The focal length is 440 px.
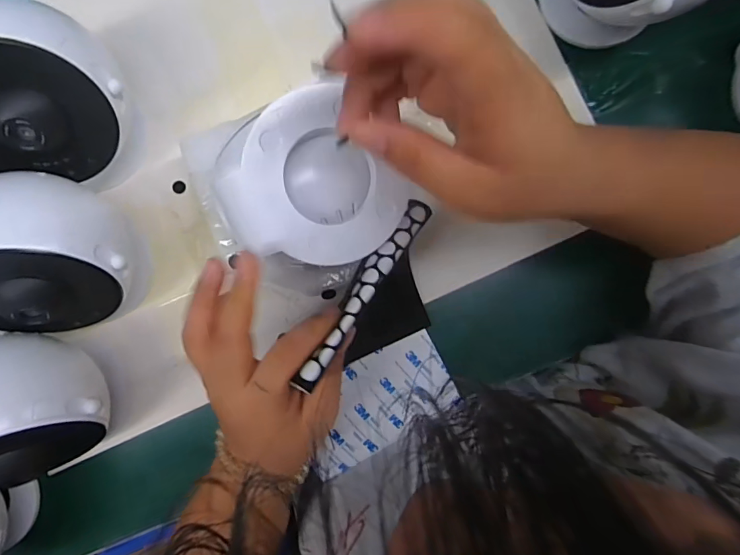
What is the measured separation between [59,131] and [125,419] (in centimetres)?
21.4

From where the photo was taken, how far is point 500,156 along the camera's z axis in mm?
164

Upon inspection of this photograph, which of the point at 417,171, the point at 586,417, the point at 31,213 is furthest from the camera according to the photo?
the point at 586,417

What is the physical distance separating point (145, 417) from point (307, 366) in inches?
8.11

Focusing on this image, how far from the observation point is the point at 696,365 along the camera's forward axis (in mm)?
246

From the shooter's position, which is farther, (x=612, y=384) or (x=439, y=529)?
(x=439, y=529)

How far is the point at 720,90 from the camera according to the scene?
0.350 metres

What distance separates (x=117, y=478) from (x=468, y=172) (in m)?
0.388

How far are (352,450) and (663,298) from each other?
9.16 inches

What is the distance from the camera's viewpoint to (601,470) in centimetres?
25.7

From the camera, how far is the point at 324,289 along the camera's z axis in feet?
0.982

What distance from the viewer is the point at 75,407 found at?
0.245 metres

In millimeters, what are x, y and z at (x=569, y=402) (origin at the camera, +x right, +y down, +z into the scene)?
(121, 77, 283)

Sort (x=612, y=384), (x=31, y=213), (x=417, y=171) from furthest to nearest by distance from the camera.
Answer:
(x=612, y=384)
(x=31, y=213)
(x=417, y=171)

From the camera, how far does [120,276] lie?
262mm

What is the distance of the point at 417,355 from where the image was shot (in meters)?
0.334

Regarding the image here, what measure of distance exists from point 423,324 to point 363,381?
0.207 ft

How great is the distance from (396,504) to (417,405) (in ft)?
0.283

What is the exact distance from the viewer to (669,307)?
0.291 metres

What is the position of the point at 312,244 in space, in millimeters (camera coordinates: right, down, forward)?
(-30, -16, 219)

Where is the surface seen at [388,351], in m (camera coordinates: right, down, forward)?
(0.013, 0.056, 0.336)

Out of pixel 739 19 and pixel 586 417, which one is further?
pixel 739 19

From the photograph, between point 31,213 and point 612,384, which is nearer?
point 31,213
